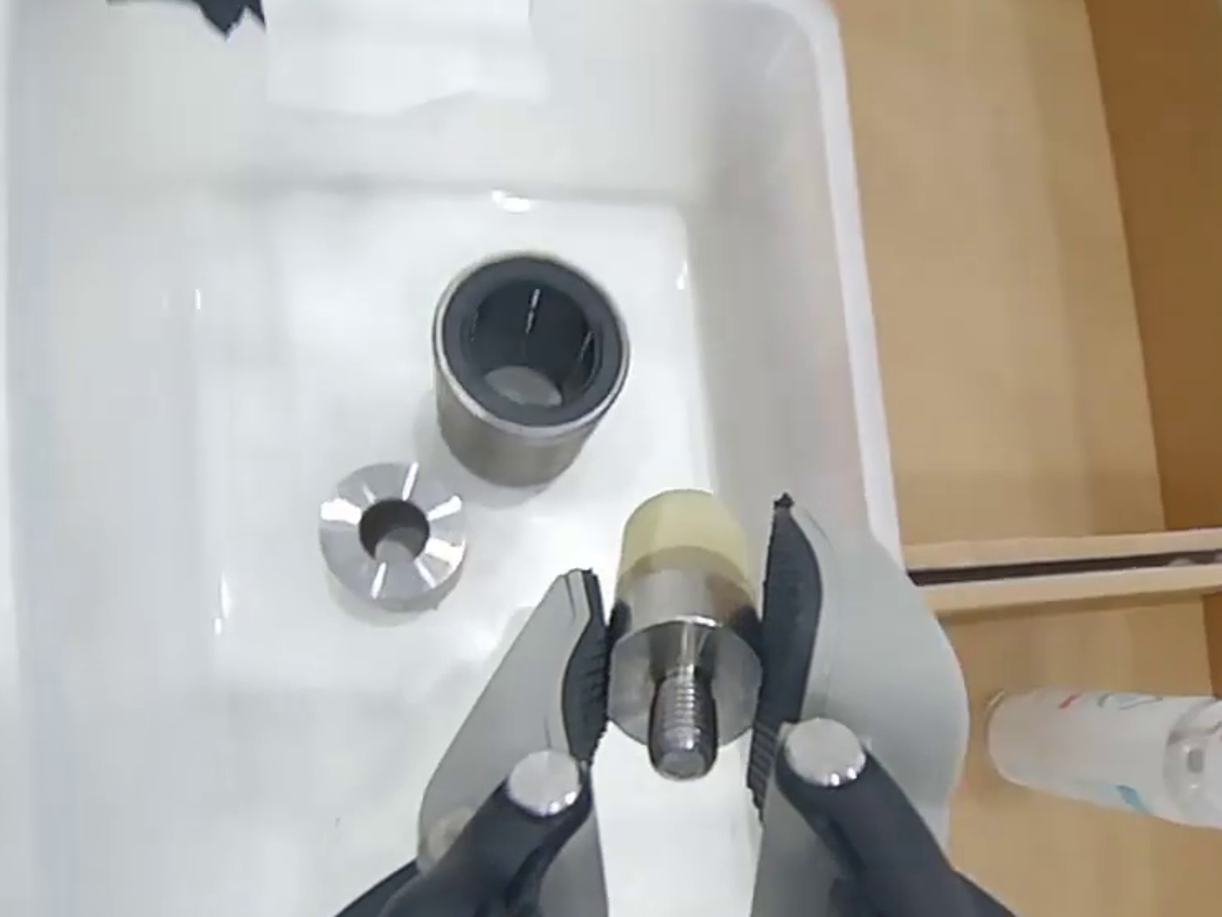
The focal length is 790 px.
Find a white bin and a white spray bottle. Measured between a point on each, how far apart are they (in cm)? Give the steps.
White bin: pixel (124, 660), depth: about 22.4 cm
White spray bottle: pixel (1166, 759), depth: about 23.2 cm
Gap across the image: about 30.8 cm
Depth gap = 23.2 - 22.4 = 0.8 cm
Straight-line distance = sqrt(gap across the image^2 + depth gap^2) = sqrt(30.8^2 + 0.8^2) = 30.8 cm
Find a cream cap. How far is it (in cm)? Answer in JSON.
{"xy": [674, 627], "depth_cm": 11.3}
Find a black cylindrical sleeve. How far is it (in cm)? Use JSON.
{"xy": [527, 369], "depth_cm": 25.4}
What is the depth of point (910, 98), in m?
0.333
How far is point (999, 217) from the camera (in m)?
0.341
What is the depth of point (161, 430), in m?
0.237
